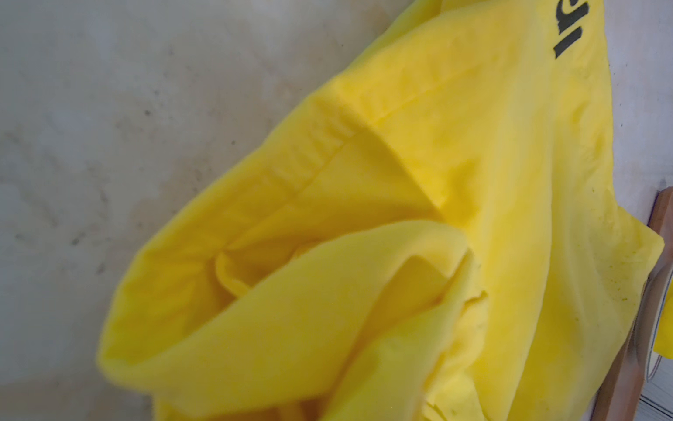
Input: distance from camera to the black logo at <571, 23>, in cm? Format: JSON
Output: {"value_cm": 19.1}
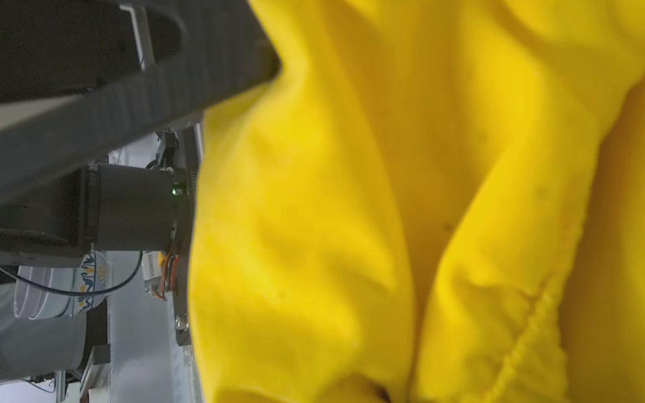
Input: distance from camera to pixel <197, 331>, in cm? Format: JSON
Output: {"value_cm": 7.8}
